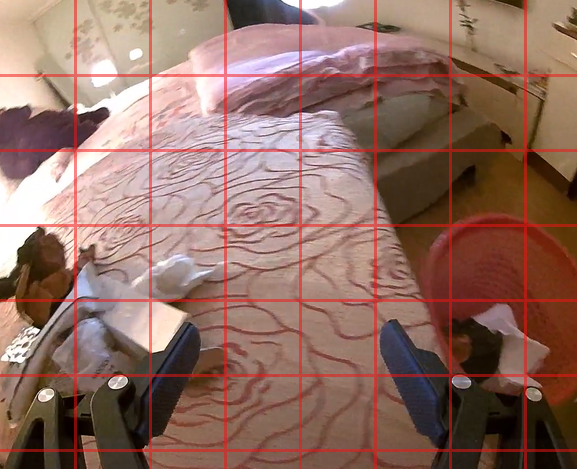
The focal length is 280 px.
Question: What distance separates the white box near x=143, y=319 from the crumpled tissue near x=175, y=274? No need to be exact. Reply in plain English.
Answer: Approximately 4 centimetres.

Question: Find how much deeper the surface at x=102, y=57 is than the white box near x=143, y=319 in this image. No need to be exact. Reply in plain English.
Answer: Just about 217 centimetres.

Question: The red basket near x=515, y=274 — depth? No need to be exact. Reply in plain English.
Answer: The camera is 25 centimetres from the red basket near x=515, y=274.

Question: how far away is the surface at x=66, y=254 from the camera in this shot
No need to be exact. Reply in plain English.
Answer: Looks like 26 centimetres.

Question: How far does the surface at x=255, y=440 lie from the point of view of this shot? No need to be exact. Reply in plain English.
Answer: 12 centimetres.

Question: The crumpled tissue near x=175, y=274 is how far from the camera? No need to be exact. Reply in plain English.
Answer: 18 centimetres from the camera.

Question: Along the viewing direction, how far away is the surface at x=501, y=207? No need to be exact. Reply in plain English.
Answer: I'd estimate 89 centimetres.

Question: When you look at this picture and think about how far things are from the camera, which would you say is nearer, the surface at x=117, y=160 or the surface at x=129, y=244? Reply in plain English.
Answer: The surface at x=129, y=244 is closest.

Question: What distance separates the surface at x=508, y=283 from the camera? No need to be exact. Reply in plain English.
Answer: Looks like 26 centimetres.

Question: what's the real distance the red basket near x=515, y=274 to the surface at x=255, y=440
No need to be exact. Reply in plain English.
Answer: Approximately 32 centimetres.

